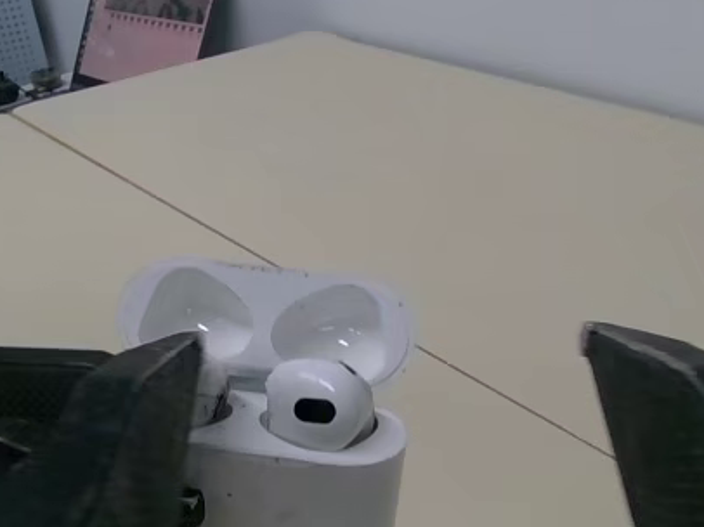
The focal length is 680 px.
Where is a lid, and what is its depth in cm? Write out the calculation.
Position in the image: (260, 316)
Endpoints: (121, 305), (412, 339)
Apparent span = √((412 - 121)² + (339 - 305)²) = 293 px
Physical span ≈ 4.8 cm
Depth = focal length × physical span / apparent span = 680 × 4.8 / 293 = 11.1 cm
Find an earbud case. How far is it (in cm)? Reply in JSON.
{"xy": [299, 519], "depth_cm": 10.0}
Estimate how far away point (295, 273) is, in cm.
11.3
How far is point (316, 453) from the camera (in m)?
0.098
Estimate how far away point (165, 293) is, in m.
0.112
